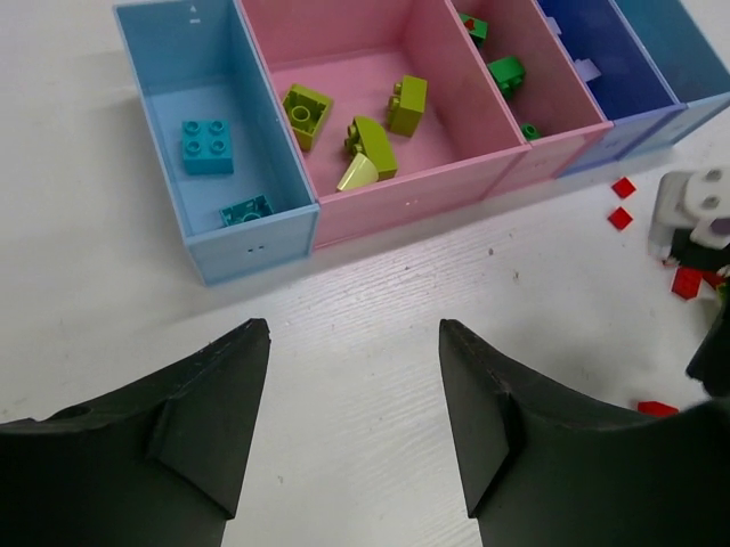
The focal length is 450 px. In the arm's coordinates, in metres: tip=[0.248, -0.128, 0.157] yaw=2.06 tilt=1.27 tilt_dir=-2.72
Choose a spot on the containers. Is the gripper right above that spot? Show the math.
Containers: at (264, 239)
Going straight down, the gripper lands at: (315, 390)
Offset right in the picture ~ -0.037 m
Offset up in the picture ~ 0.077 m
Picture right, in the arm's axes = (cos(yaw), sin(yaw)) = (cos(2.06), sin(2.06)) = (-0.470, 0.883)
Picture up, in the arm's axes = (-sin(yaw), cos(yaw)) = (-0.883, -0.470)
Move = offset right * picture right + offset up * picture up = -0.037 * (-0.470, 0.883) + 0.077 * (-0.883, -0.470) = (-0.051, -0.069) m
Goal = tip + move = (0.248, -0.128) + (-0.051, -0.069) = (0.197, -0.197) m
Length of the move = sqrt((-0.051)**2 + (-0.069)**2) = 0.086 m
Lined up (within 0.02 m)? 0.086 >= 0.02, so no
